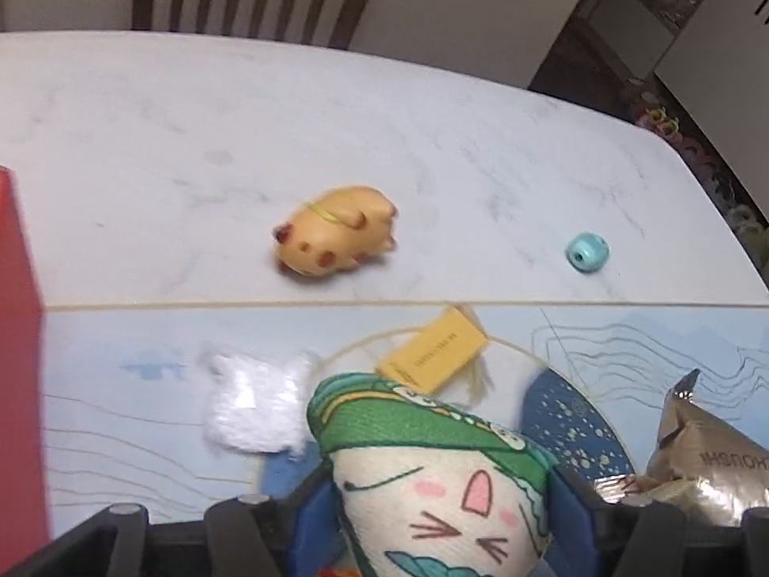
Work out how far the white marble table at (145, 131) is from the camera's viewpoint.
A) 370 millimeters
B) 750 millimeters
A) 370 millimeters
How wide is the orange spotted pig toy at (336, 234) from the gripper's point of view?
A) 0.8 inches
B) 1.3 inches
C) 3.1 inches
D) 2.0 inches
D) 2.0 inches
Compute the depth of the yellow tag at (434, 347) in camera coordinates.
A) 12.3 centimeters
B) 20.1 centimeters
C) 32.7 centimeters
C) 32.7 centimeters
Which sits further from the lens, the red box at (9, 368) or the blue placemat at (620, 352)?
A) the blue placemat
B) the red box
A) the blue placemat
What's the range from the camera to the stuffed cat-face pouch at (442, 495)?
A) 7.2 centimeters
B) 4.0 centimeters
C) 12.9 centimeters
C) 12.9 centimeters
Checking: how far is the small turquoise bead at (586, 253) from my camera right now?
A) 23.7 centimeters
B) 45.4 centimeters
B) 45.4 centimeters
